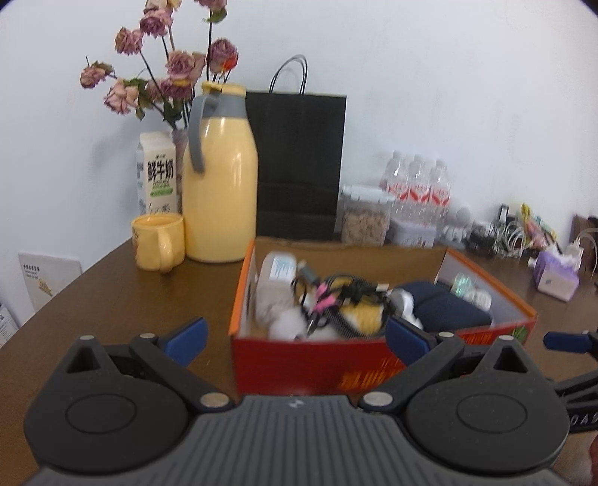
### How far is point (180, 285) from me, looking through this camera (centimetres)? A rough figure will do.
40 centimetres

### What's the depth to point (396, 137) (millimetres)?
655 millimetres

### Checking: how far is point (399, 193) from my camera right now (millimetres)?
656 millimetres

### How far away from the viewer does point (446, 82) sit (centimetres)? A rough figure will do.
60 centimetres

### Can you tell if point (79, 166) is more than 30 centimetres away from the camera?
Yes

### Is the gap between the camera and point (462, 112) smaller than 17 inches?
No

